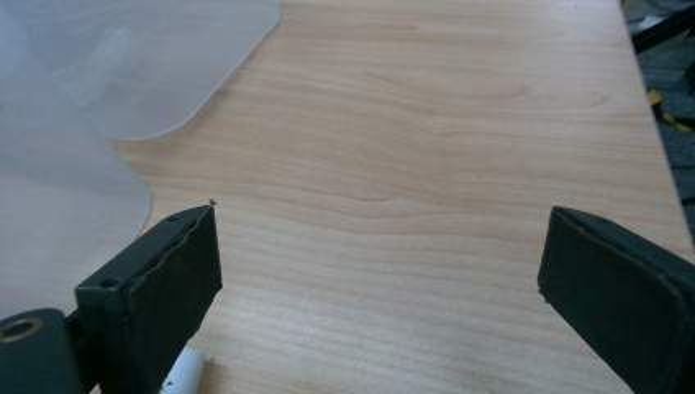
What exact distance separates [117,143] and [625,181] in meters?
0.284

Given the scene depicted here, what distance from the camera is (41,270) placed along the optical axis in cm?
15.9

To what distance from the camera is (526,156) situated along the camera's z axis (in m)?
0.184

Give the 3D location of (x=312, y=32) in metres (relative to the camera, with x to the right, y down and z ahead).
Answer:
(-0.027, -0.126, 0.273)

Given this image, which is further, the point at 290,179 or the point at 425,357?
the point at 290,179

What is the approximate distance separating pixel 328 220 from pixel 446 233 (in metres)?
0.056

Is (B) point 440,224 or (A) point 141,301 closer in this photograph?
(A) point 141,301

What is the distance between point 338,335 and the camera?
0.143 meters

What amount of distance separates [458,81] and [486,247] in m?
0.115

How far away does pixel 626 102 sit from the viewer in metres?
0.199

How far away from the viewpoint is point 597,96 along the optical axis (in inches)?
8.05

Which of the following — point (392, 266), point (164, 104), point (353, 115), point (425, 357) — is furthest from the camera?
point (164, 104)

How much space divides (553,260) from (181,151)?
0.656 feet

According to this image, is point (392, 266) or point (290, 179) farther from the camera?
point (290, 179)

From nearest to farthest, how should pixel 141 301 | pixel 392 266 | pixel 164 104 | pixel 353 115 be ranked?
pixel 141 301 → pixel 392 266 → pixel 353 115 → pixel 164 104

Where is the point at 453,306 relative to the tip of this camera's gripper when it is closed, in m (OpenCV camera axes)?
(0.035, 0.038, 0.033)

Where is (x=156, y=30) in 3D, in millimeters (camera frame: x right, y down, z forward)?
(-159, -138, 295)

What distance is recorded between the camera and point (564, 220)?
8.2 cm

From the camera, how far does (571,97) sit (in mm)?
205

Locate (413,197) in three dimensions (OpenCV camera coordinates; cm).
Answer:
(3.3, 0.1, 17.7)

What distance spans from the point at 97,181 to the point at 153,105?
0.094 metres

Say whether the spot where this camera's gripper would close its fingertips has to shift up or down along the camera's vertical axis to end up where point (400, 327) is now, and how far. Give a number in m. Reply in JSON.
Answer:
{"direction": "down", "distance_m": 0.046}

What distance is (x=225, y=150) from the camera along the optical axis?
210mm

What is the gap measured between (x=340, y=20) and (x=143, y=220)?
20.3 centimetres

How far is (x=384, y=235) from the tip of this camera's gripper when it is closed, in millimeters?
56

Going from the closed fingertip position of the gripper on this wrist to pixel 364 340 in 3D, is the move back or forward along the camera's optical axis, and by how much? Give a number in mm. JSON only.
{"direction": "forward", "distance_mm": 29}

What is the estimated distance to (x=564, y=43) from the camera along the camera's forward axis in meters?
0.235
